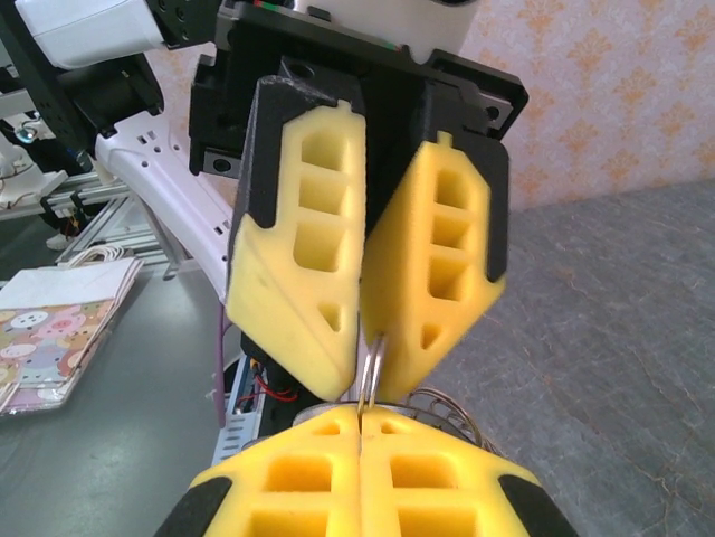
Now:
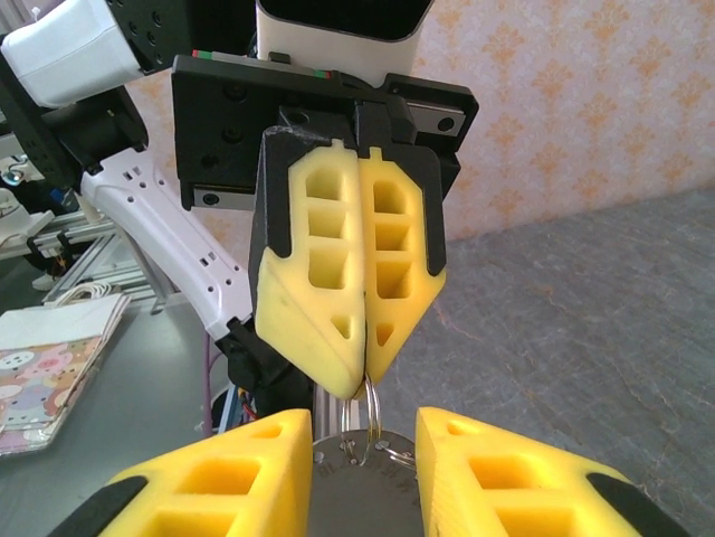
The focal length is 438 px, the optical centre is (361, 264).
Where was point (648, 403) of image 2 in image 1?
[670, 395]
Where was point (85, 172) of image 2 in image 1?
[99, 135]
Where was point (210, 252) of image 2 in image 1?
[225, 221]
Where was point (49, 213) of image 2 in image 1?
[63, 172]
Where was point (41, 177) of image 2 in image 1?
[55, 136]
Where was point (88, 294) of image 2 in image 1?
[101, 257]
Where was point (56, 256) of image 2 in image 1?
[69, 217]
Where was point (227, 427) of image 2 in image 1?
[238, 398]
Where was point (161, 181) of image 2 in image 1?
[176, 146]
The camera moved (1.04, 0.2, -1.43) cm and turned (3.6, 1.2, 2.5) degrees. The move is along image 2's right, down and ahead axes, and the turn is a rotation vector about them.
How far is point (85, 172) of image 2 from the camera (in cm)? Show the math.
Same point in image 1: (99, 135)
Lens distortion: small
Without the rotation = (99, 135) rotated by (-3.6, -1.2, -2.5) degrees = (86, 175)
Disparity in y = 175 - 172 = 3 px, too small to triangulate
Depth by eye ≈ 38.3 cm
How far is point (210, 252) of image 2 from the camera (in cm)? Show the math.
Same point in image 1: (225, 221)
Lens distortion: small
Without the rotation = (225, 221) rotated by (-3.6, -1.2, -2.5) degrees = (214, 255)
Disparity in x = 214 - 210 = 4 px, too small to triangulate
Depth by eye ≈ 41.9 cm
